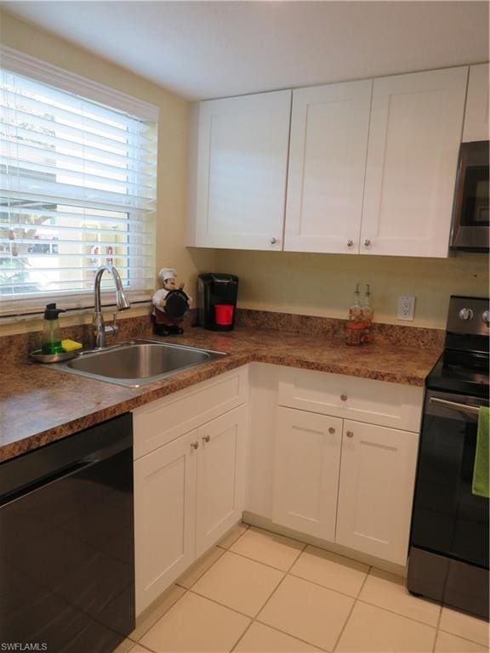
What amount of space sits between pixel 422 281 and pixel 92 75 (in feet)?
5.69

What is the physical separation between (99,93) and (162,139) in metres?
0.42

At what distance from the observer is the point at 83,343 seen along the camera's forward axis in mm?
1979

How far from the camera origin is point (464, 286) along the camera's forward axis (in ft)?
6.98

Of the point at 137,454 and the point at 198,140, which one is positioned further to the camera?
the point at 198,140

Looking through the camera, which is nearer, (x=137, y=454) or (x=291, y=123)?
(x=137, y=454)

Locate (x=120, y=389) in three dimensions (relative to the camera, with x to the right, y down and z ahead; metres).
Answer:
(-0.40, 0.20, 1.46)

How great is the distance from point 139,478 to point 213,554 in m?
0.79

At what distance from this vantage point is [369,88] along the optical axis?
6.41 feet

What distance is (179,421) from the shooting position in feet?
5.39

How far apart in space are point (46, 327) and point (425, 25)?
1.70 m

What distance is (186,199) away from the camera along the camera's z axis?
2.47m

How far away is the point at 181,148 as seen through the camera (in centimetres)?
240

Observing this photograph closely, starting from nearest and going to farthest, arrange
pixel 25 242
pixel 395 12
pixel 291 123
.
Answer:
pixel 395 12 < pixel 25 242 < pixel 291 123

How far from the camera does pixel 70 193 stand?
1866 millimetres

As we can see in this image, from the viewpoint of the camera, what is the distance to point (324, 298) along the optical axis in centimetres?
246

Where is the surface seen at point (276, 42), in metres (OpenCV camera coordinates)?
(0.11, -1.03, 1.65)

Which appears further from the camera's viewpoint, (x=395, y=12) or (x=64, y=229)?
(x=64, y=229)

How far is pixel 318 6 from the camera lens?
4.58 feet

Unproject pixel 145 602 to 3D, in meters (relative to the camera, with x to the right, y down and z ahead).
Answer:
(-0.35, 0.96, 1.58)

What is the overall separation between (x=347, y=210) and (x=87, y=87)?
1214 millimetres

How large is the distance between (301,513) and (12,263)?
1598 millimetres

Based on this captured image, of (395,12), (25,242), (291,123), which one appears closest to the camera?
(395,12)
